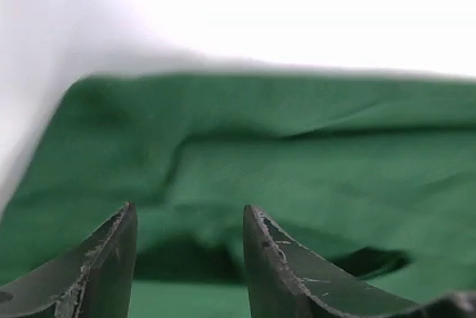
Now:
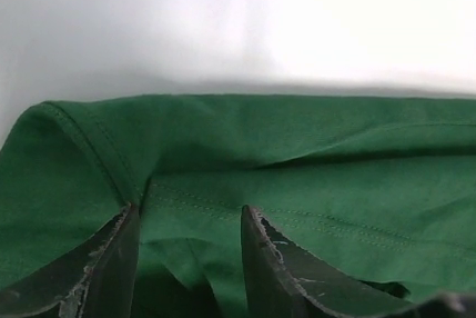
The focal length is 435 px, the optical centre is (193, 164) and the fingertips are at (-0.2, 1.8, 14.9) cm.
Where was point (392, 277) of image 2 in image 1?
[396, 245]
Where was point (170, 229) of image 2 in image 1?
[196, 191]
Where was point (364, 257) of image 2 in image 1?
[370, 224]
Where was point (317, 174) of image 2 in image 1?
[329, 145]
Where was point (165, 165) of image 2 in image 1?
[193, 133]
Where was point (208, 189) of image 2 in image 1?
[229, 157]
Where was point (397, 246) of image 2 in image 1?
[401, 215]
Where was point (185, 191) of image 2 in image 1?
[209, 159]
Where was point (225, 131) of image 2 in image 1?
[247, 105]
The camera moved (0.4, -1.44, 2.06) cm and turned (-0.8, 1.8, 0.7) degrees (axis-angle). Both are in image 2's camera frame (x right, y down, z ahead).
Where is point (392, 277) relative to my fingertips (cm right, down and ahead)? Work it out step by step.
Match in image 1: (396, 245)
Lens distortion: small
Corrected for the turn = (396, 245) rotated by (0.8, -1.8, -0.7) degrees = (380, 235)
Shift in y = 235 - 277 = -42 px
Pixels from centre = 235 - 164 = 71 px
Depth = (focal length · move down - pixels from centre · move ahead) / shift = (435 · (-1.44) - 71 · 2.06) / (-42) = (-626.4 - 146.26) / (-42) = -772.66 / (-42) = 18.4 cm
Right of the camera = (x - centre x) · depth / focal length = (392 - 193) · 18.4 / 435 = 8.4 cm
Down from the camera = (y - centre y) · depth / focal length = (277 - 164) · 18.4 / 435 = 4.8 cm
Offset = (right, down, depth) - fingertips = (8.4, 4.8, 18.4) - (-0.2, 1.8, 14.9) = (8.6, 3.0, 3.5) cm
Between the fingers? no
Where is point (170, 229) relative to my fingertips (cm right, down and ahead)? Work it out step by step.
Match in image 1: (196, 191)
Lens distortion: small
Corrected for the turn = (196, 191) rotated by (0.8, -1.8, -0.7) degrees = (183, 185)
Shift in y = 185 - 229 = -44 px
Pixels from centre = 185 - 164 = 21 px
Depth = (focal length · move down - pixels from centre · move ahead) / shift = (435 · (-1.44) - 21 · 2.06) / (-44) = (-626.4 - 43.26) / (-44) = -669.66 / (-44) = 15.2 cm
Right of the camera = (x - centre x) · depth / focal length = (170 - 193) · 15.2 / 435 = -0.8 cm
Down from the camera = (y - centre y) · depth / focal length = (229 - 164) · 15.2 / 435 = 2.3 cm
Offset = (right, down, depth) - fingertips = (-0.8, 2.3, 15.2) - (-0.2, 1.8, 14.9) = (-0.6, 0.5, 0.3) cm
Between the fingers? yes
